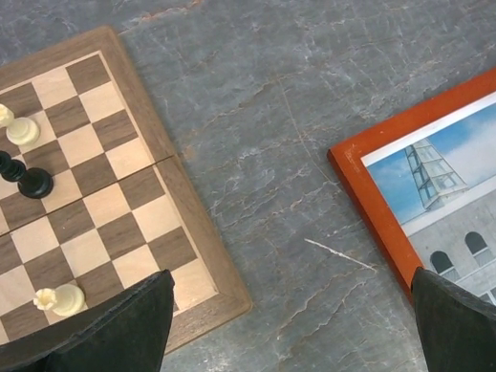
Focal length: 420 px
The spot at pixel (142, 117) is 1.0in above the table.
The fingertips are 8.2in off the table.
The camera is 14.1in above the table.
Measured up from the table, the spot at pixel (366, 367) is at 0.0in.
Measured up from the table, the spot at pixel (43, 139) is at 1.0in.
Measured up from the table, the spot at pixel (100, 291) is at 1.0in.
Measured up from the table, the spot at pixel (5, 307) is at 1.0in.
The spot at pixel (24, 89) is 1.0in above the table.
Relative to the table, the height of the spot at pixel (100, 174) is 1.0in.
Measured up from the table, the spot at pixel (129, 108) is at 1.0in.
